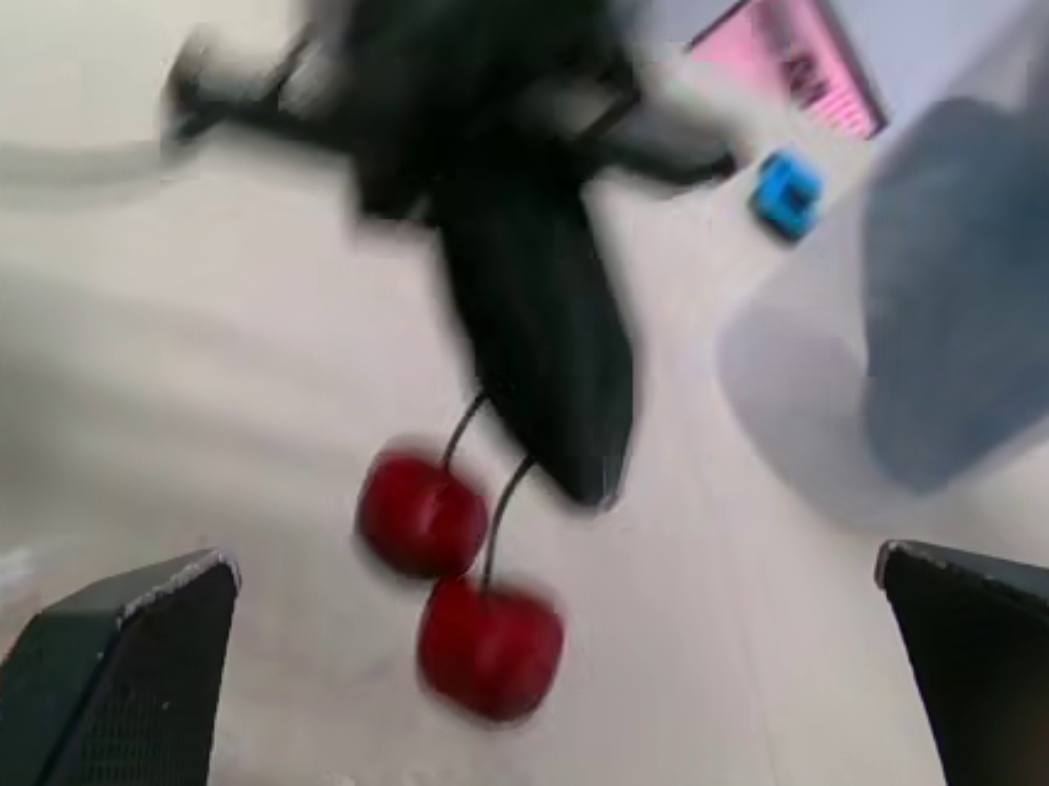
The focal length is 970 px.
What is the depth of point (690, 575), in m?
0.440
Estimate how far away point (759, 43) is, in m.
1.061
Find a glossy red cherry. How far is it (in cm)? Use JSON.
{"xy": [422, 518], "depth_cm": 18.9}
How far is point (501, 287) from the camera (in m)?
0.165
